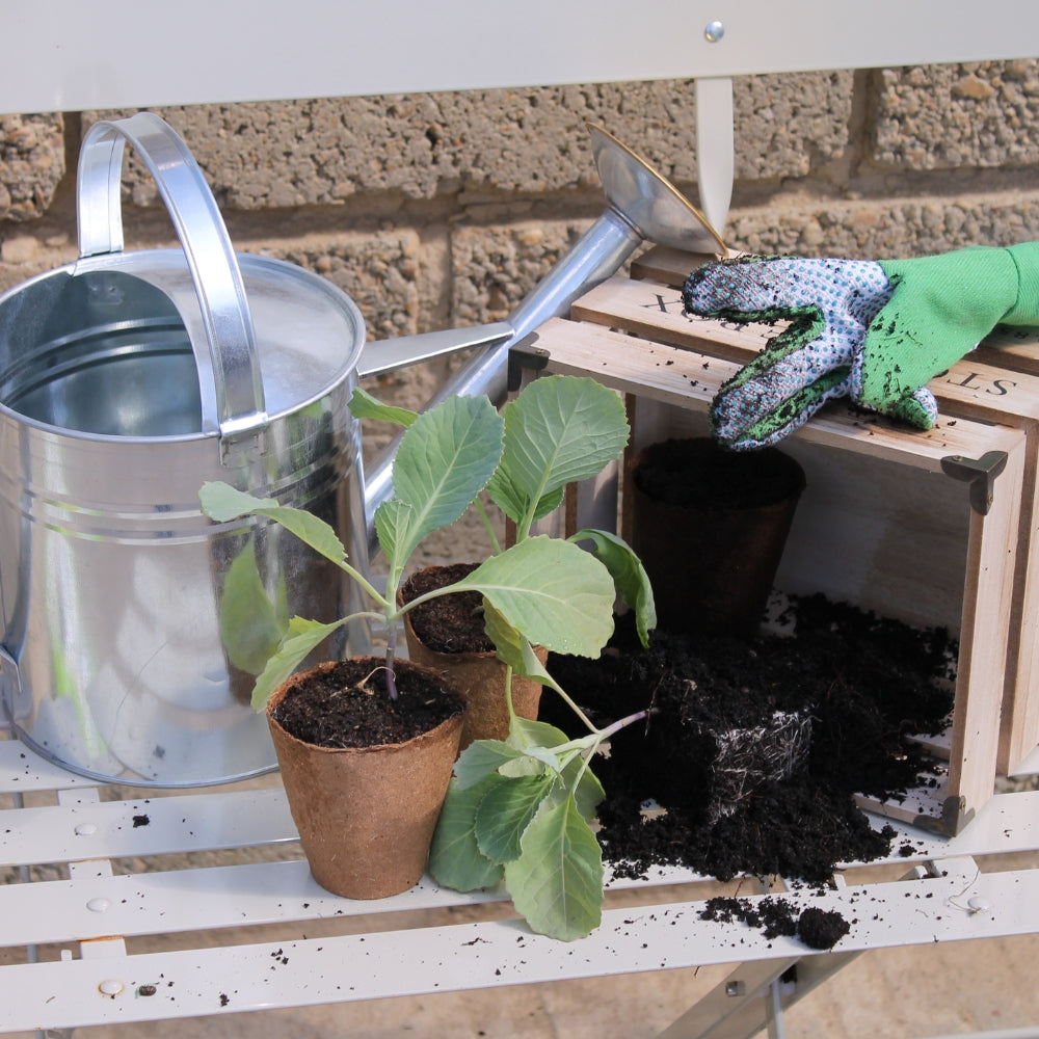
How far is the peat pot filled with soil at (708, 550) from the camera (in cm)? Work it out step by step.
Opposite edges: (713, 438), (713, 636)
True size ≈ 10.4 cm
Apparent size = 636 - 438 = 198 px
Focal length ≈ 3040 px
Depth = focal length * true size / apparent size = 3040 * 10.4 / 198 = 159.7 cm
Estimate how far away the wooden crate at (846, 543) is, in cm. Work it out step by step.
Opposite edges: (514, 346), (1038, 771)
True size ≈ 34.2 cm
Apparent size = sqrt((1038 - 514)^2 + (771 - 346)^2) = 675 px
Depth = focal length * true size / apparent size = 3040 * 34.2 / 675 = 154.0 cm
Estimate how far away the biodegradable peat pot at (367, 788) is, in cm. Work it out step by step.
Opposite edges: (365, 656), (364, 899)
True size ≈ 11.2 cm
Apparent size = sqrt((365 - 364)^2 + (899 - 656)^2) = 243 px
Depth = focal length * true size / apparent size = 3040 * 11.2 / 243 = 140.1 cm
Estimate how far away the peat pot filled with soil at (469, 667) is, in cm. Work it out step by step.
Opposite edges: (421, 569), (507, 736)
True size ≈ 8.9 cm
Apparent size = sqrt((507 - 421)^2 + (736 - 569)^2) = 188 px
Depth = focal length * true size / apparent size = 3040 * 8.9 / 188 = 143.9 cm
